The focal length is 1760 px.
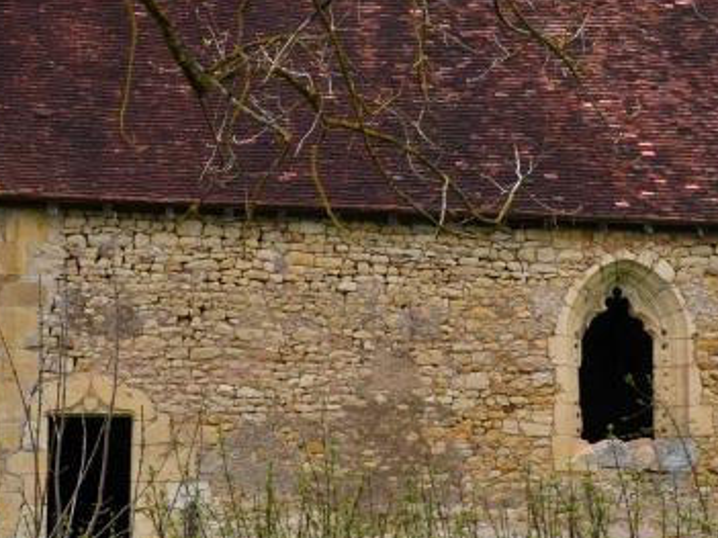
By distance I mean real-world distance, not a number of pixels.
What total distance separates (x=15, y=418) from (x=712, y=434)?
18.7 ft

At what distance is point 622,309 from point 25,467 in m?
5.55

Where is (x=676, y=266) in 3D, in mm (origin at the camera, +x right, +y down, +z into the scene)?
(2685, -17, 14775)

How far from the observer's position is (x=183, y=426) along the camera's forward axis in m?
13.7

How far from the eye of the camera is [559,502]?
8383 millimetres

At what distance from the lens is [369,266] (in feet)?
47.4

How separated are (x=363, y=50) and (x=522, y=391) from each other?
3.56 meters

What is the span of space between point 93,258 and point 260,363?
1.56m

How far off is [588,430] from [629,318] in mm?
1864

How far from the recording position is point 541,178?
14.9 meters

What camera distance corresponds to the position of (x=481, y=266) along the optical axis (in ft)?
47.8

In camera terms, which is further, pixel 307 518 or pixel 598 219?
pixel 598 219

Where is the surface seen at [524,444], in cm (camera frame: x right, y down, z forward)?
(136, 145, 1444)

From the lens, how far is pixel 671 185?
1502 cm

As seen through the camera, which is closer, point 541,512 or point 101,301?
point 541,512

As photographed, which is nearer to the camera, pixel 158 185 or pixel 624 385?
pixel 158 185

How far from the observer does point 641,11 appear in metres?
16.8

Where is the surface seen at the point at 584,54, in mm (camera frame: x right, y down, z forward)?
(2105, -2012, 16355)

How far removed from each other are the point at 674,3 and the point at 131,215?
19.8ft

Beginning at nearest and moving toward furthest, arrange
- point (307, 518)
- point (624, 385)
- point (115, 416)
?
point (307, 518), point (115, 416), point (624, 385)

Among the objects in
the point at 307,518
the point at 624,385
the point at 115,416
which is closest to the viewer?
the point at 307,518

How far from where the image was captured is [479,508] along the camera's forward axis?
14.4m

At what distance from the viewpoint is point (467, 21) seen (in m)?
16.2
